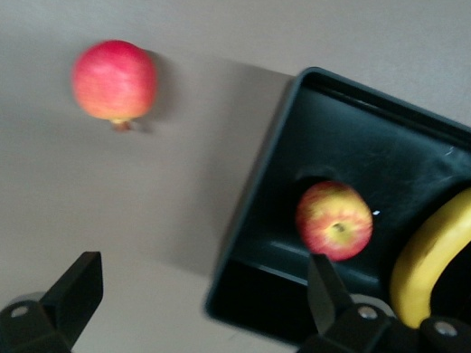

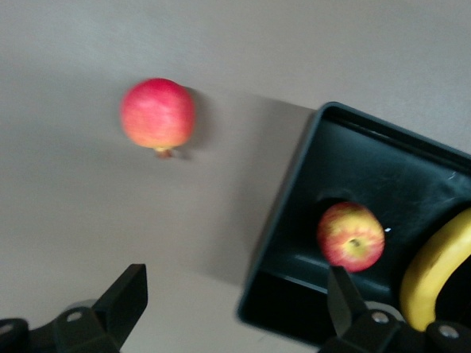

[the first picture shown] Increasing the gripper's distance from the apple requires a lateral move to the left.
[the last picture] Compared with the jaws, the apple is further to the right in the image.
